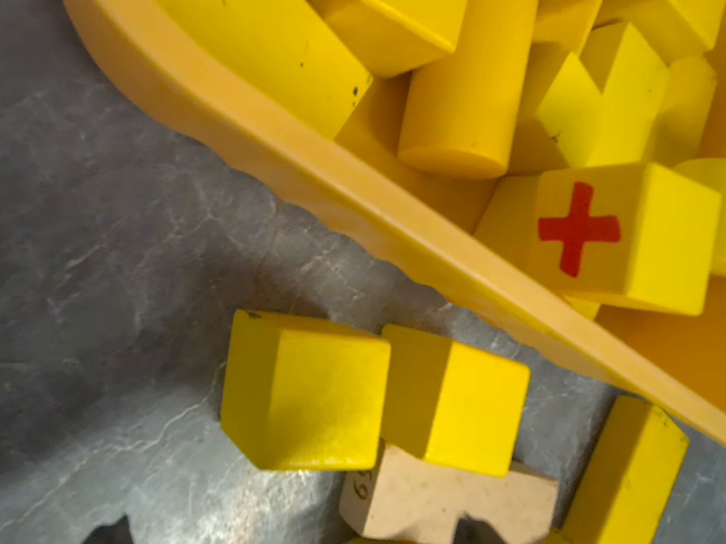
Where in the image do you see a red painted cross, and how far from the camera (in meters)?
(578, 229), 0.136 meters

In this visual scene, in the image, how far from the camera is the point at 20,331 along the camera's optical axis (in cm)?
10.9

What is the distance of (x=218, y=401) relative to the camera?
13.7 cm

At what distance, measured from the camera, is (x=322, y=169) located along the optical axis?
0.074m

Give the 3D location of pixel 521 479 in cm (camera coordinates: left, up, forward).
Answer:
(-4.9, -6.2, 18.0)

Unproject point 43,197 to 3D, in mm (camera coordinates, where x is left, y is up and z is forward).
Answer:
(73, 16, 109)

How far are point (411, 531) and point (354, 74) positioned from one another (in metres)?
0.119

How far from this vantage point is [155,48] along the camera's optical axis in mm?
60

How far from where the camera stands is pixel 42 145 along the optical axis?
0.109 meters

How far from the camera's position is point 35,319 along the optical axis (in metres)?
0.110

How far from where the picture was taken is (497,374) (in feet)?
0.488

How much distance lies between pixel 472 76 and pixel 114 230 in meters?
0.096

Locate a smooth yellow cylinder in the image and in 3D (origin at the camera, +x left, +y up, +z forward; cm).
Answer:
(472,46), at (-2.7, 5.4, 13.9)

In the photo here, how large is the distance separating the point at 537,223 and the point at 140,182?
0.101 m

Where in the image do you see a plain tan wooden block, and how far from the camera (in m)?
[418, 500], 0.157 m

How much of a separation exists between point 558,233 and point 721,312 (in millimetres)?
90

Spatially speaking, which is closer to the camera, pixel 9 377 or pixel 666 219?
pixel 9 377

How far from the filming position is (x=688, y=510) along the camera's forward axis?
26.3cm

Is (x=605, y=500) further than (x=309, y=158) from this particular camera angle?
Yes

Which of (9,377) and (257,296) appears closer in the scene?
(9,377)
